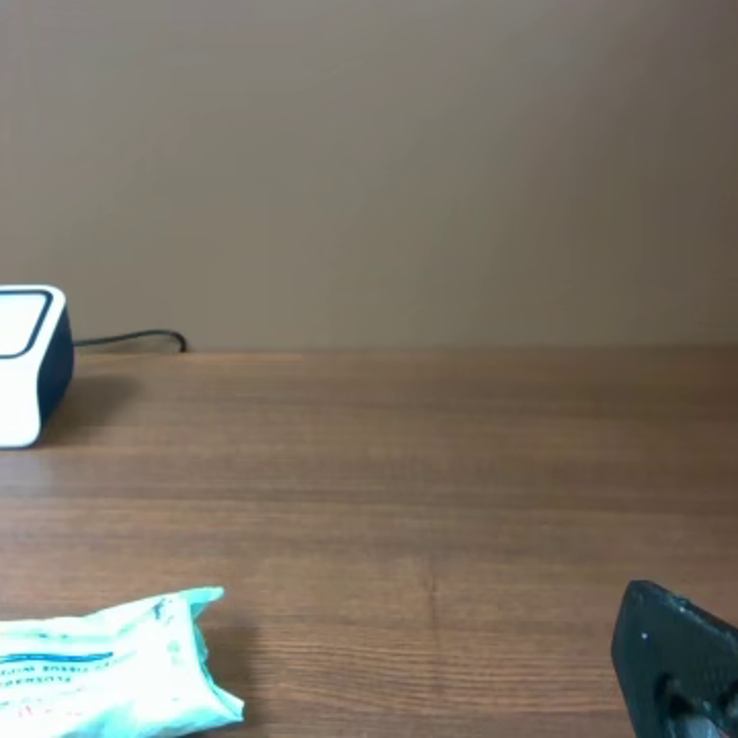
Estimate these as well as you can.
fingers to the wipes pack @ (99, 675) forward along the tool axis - 122mm
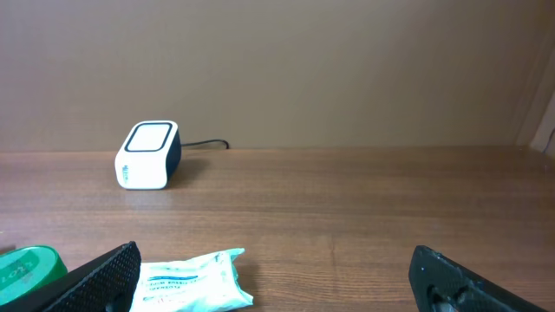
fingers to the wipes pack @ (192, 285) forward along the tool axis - 122mm
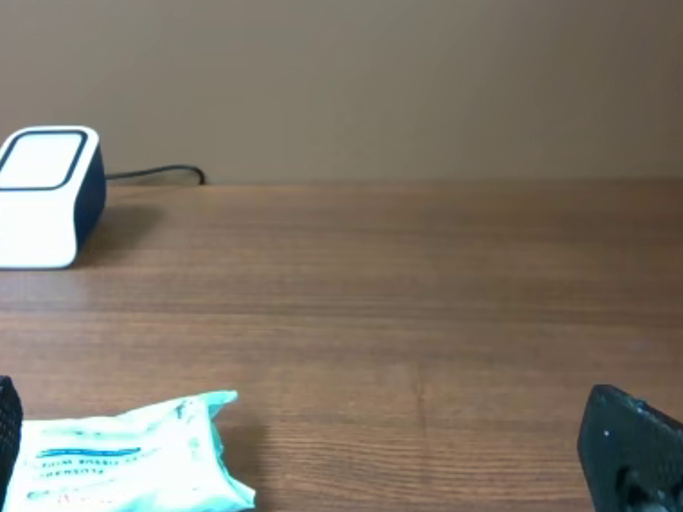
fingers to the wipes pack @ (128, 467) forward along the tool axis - 122mm
